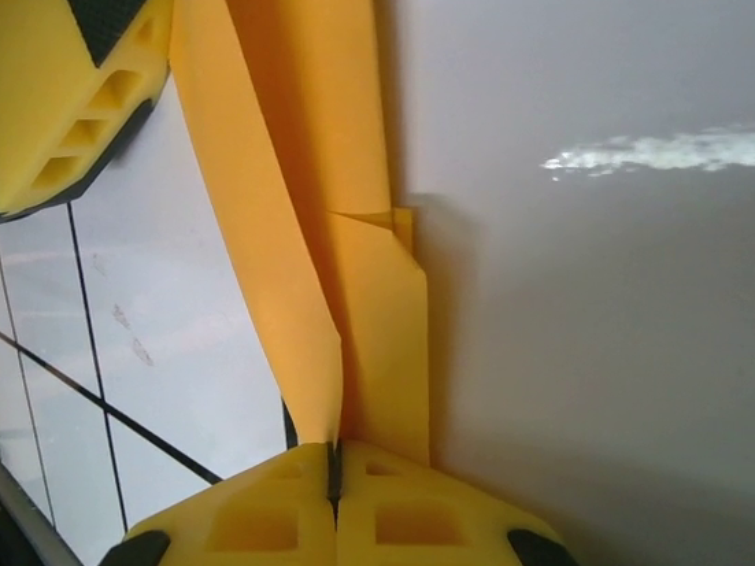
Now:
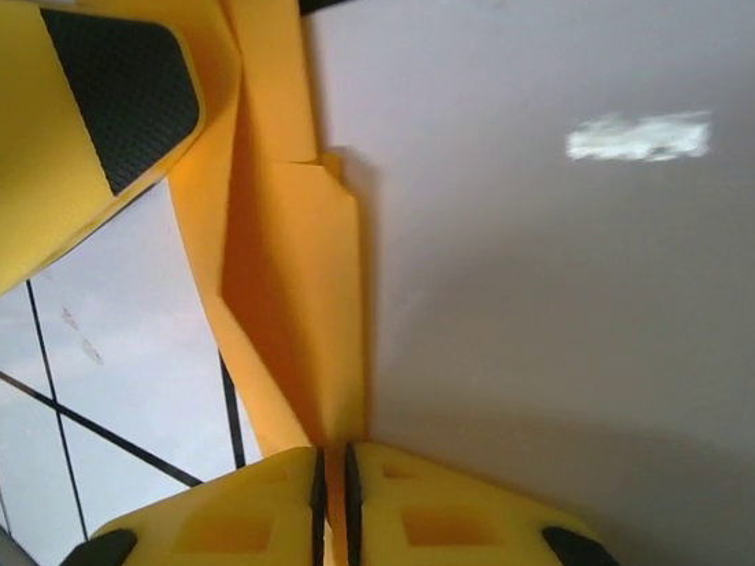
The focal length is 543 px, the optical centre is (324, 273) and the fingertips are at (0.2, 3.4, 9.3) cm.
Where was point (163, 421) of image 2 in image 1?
[213, 428]
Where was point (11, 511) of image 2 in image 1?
[56, 505]
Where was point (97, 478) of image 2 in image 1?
[143, 481]
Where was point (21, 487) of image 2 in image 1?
[67, 482]
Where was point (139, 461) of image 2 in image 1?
[184, 468]
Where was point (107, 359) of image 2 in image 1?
[157, 361]
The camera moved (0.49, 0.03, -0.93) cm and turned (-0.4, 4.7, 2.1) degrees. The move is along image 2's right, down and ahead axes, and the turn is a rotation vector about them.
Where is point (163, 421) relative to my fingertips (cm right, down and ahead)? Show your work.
Match in image 1: (213, 428)
Lens distortion: small
Without the rotation = (213, 428) rotated by (0.4, -4.7, -2.1) degrees = (172, 432)
Parallax in y = 432 - 421 = 11 px
Pixels from centre = 432 - 273 = 159 px
Depth = (focal length * move down - pixels from centre * move ahead) / parallax = (543 * 0.03 - 159 * (-0.93)) / 11 = (16.29 - (-147.87)) / 11 = 164.16 / 11 = 14.9 cm
Right of the camera = (x - centre x) * depth / focal length = (163 - 324) * 14.9 / 543 = -4.4 cm
Down from the camera = (y - centre y) * depth / focal length = (421 - 273) * 14.9 / 543 = 4.1 cm
From the fingertips = (right, down, depth) - fingertips = (-4.4, 4.1, 14.9) - (0.2, 3.4, 9.3) = (-4.6, 0.7, 5.6) cm
Between the fingers? no
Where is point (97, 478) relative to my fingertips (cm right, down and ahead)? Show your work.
Match in image 1: (143, 481)
Lens distortion: small, but the point shifts too little to triangulate reliably
Estimated depth: about 17.9 cm
Right of the camera = (x - centre x) * depth / focal length = (97 - 324) * 17.9 / 543 = -7.5 cm
Down from the camera = (y - centre y) * depth / focal length = (478 - 273) * 17.9 / 543 = 6.8 cm
From the fingertips = (right, down, depth) - fingertips = (-7.5, 6.8, 17.9) - (0.2, 3.4, 9.3) = (-7.7, 3.4, 8.6) cm
Between the fingers? no
